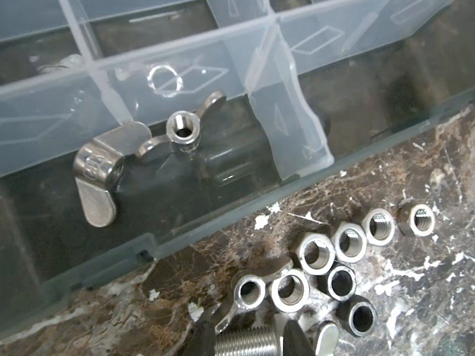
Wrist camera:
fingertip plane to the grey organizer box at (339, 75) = 12.8 cm
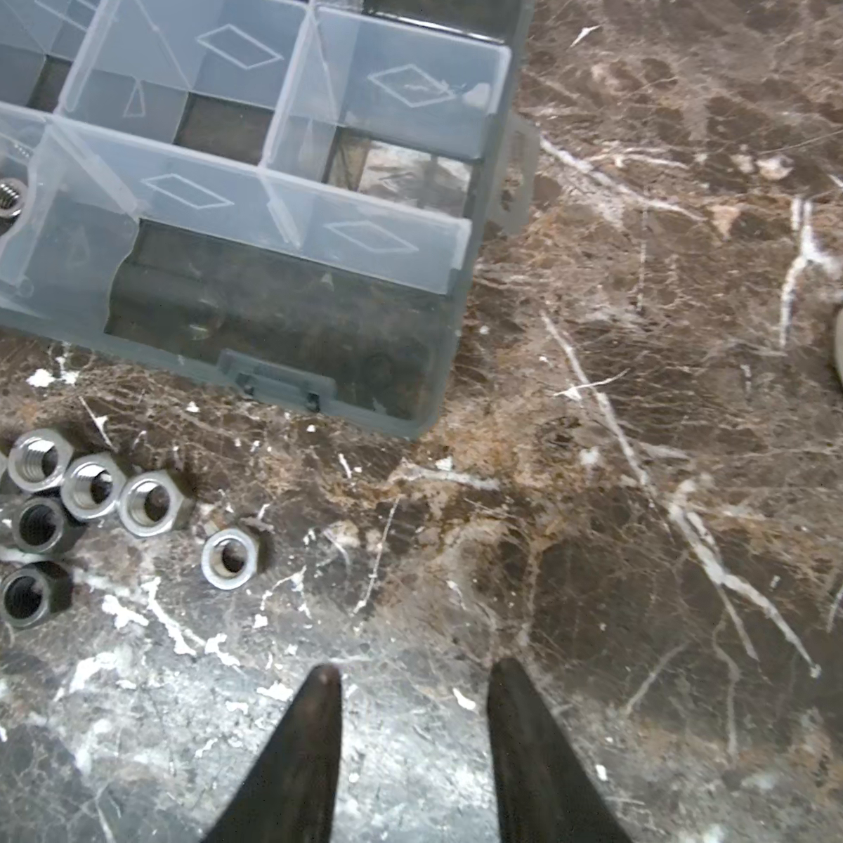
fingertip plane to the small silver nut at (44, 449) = 10.9 cm
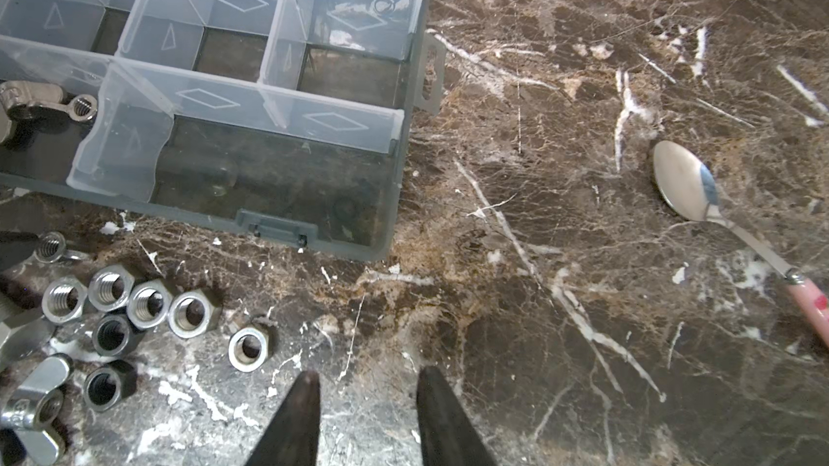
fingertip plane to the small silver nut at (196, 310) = 8.4 cm
